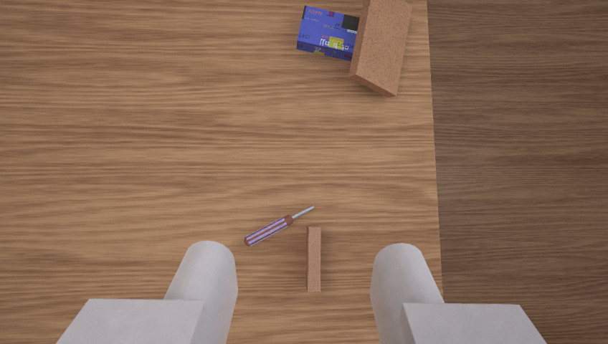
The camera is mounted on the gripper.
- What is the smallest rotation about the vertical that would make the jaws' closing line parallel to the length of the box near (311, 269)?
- ~90 deg
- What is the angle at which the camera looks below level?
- ~84 deg
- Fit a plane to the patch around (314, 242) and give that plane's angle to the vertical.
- ~90 deg
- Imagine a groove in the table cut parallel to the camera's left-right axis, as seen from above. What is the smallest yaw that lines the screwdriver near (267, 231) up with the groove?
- ~28 deg
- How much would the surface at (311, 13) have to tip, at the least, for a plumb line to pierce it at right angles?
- ~0 deg
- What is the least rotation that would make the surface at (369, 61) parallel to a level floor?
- ~31 deg
